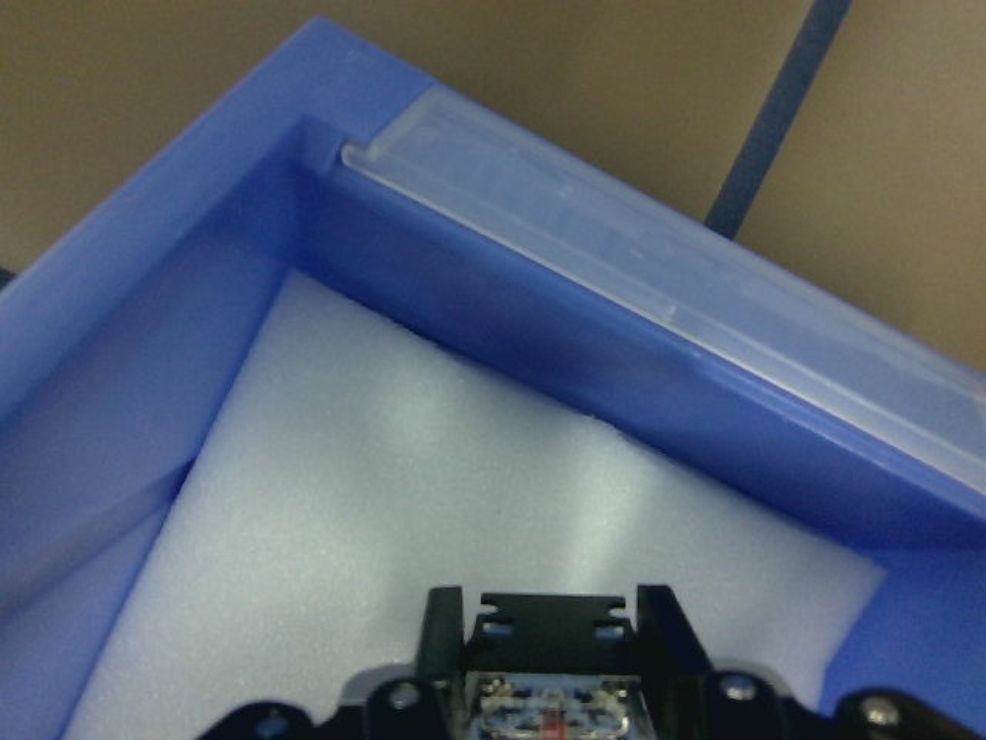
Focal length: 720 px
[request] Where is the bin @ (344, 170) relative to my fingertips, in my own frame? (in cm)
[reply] left 4.0cm, up 9.7cm, back 1.7cm
